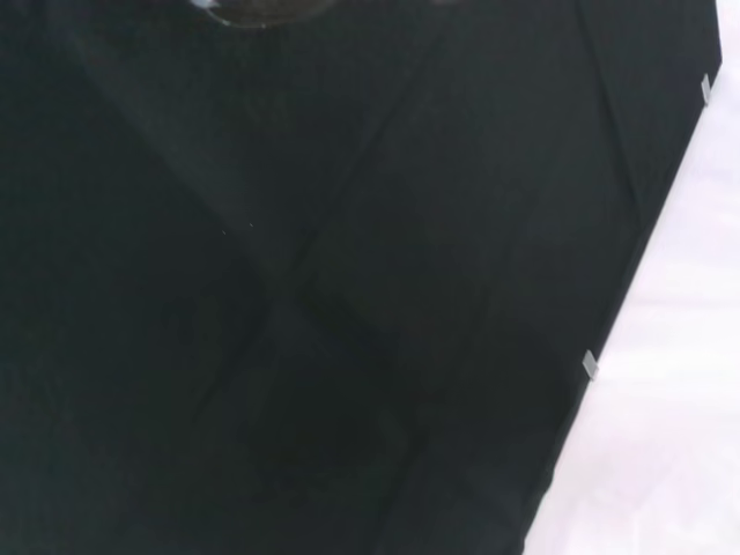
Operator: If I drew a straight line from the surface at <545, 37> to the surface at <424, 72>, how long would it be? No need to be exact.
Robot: approx. 18 centimetres
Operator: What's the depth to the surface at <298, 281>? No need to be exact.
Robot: approx. 44 centimetres
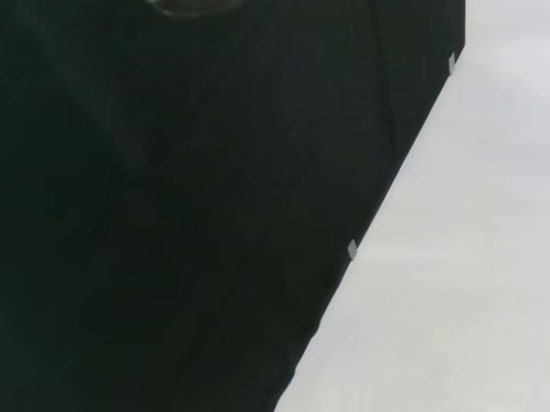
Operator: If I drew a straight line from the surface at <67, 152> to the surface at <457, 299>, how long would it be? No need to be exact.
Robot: approx. 56 centimetres
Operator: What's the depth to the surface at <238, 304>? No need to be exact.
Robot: approx. 60 centimetres
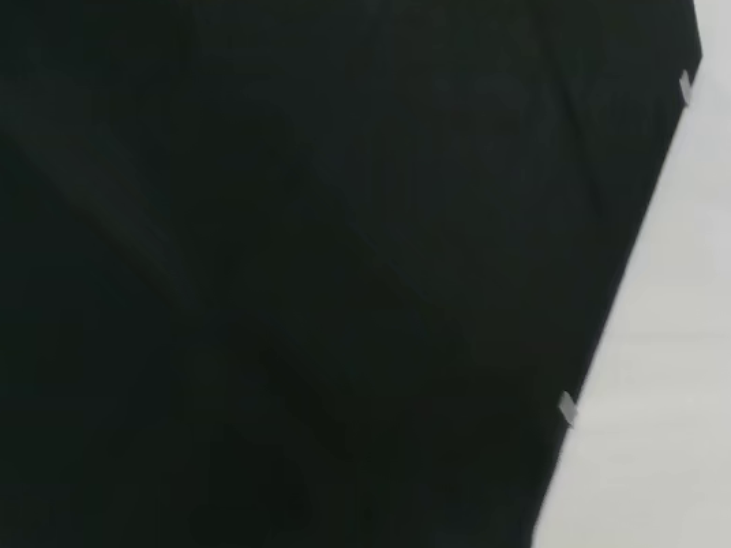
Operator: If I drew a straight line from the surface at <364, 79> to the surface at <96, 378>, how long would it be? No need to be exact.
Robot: approx. 25 centimetres
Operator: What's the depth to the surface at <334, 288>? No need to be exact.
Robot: approx. 52 centimetres
